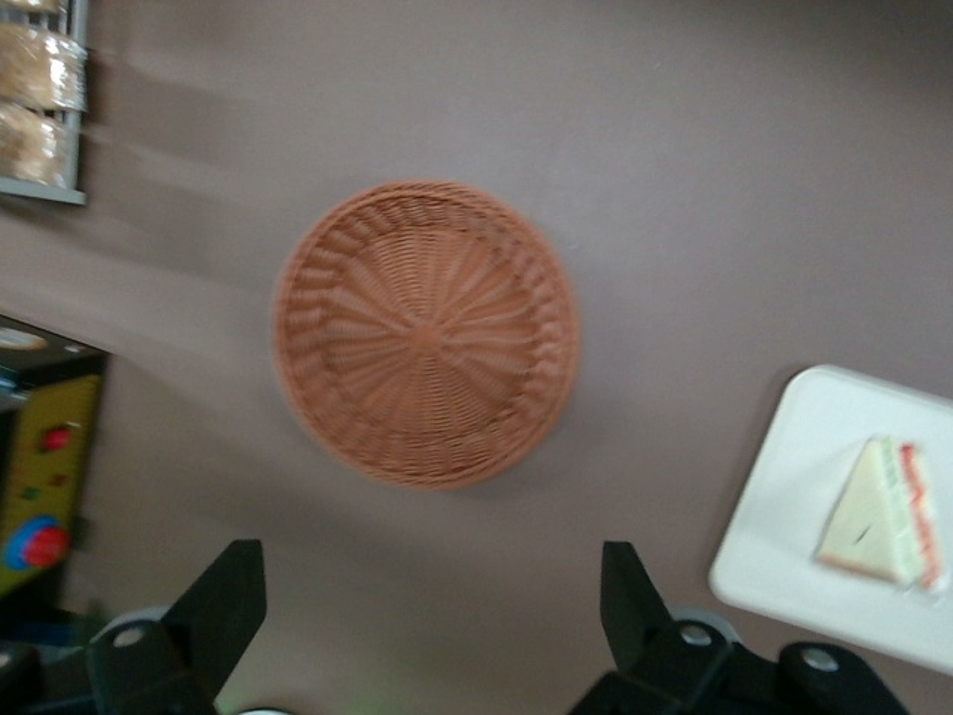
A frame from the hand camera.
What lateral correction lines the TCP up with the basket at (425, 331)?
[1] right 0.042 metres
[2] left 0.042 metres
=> 2
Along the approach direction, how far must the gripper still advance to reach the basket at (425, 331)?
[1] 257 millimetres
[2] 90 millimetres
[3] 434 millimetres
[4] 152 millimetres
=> 3
